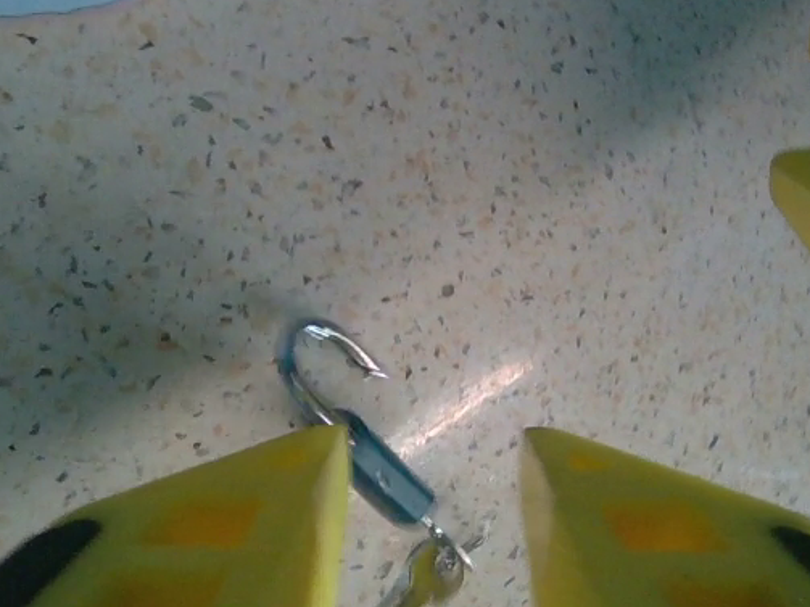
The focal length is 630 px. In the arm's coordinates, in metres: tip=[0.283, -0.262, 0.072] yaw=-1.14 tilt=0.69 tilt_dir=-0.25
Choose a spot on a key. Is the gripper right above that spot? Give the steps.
Key: pixel (437, 577)
Going straight down, the gripper lands at: (318, 385)
Offset right in the image ≈ 0.032 m
Offset up in the image ≈ -0.052 m
Image right, in the arm's axes = (cos(yaw), sin(yaw)) = (cos(-1.14), sin(-1.14)) = (0.418, -0.909)
Image up, in the arm's axes = (-sin(yaw), cos(yaw)) = (0.909, 0.418)
Move = offset right * image right + offset up * image up = 0.032 * (0.418, -0.909) + (-0.052) * (0.909, 0.418) = (-0.034, -0.051) m
Goal = tip + move = (0.283, -0.262) + (-0.034, -0.051) = (0.249, -0.313) m
Distance to move = sqrt((-0.034)^2 + (-0.051)^2) = 0.061 m
Lined up (within 0.02 m)? 0.061 >= 0.02, so no
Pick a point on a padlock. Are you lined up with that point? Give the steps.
Padlock: pixel (380, 474)
Going straight down, the gripper lands at: (318, 385)
Offset right in the image ≈ 0.011 m
Offset up in the image ≈ -0.019 m
Image right, in the arm's axes = (cos(yaw), sin(yaw)) = (cos(-1.14), sin(-1.14)) = (0.418, -0.909)
Image up, in the arm's axes = (-sin(yaw), cos(yaw)) = (0.909, 0.418)
Move = offset right * image right + offset up * image up = 0.011 * (0.418, -0.909) + (-0.019) * (0.909, 0.418) = (-0.013, -0.018) m
Goal = tip + move = (0.283, -0.262) + (-0.013, -0.018) = (0.270, -0.280) m
Distance to move = sqrt((-0.013)^2 + (-0.018)^2) = 0.022 m
Lined up (within 0.02 m)? 0.022 >= 0.02, so no
